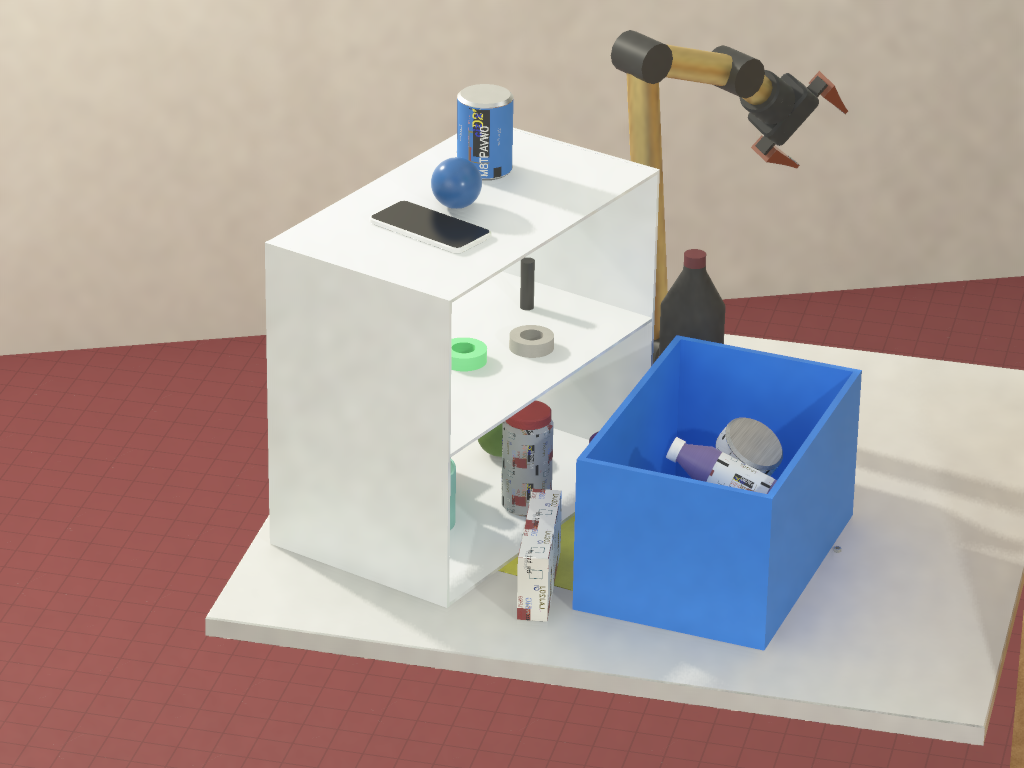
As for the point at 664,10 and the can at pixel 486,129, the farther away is the point at 664,10.
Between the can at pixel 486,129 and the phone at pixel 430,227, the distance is 0.19 metres.
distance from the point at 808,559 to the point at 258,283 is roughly 2.61 metres
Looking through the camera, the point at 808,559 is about 4.99 metres away.
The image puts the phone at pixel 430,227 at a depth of 4.91 metres.
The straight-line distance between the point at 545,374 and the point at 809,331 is 2.53 metres.
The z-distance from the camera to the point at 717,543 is 4.82 metres.
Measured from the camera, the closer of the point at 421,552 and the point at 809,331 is the point at 421,552.
